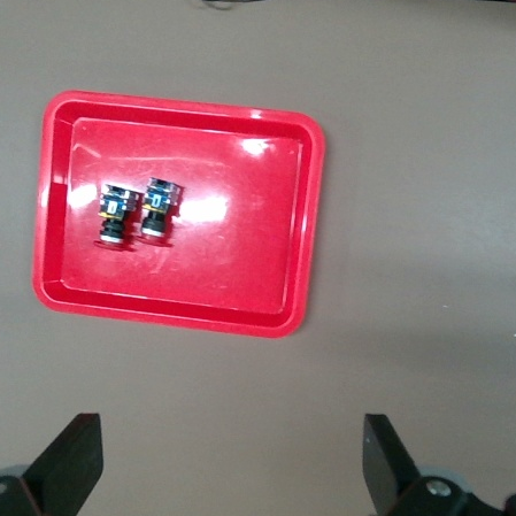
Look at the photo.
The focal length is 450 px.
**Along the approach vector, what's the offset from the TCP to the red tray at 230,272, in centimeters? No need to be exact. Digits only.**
40

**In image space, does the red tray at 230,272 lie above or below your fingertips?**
Above

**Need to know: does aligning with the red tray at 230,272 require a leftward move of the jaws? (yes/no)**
Yes

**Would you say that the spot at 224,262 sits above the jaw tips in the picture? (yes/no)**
Yes

